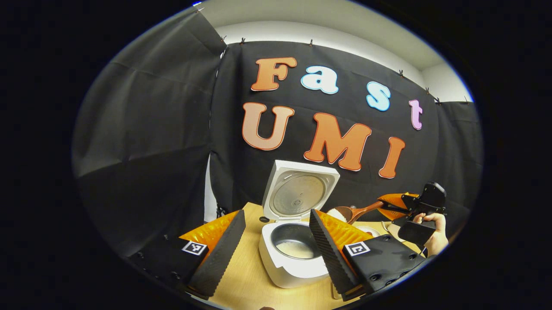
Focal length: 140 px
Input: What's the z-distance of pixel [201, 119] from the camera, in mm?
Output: Its depth is about 745 mm.
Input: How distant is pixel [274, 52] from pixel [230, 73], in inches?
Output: Around 14.6 in, point to point.
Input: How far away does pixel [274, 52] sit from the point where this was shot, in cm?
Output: Close to 70.9 cm.
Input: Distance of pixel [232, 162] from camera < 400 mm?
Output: No.
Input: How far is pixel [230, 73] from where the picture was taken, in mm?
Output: About 804 mm.
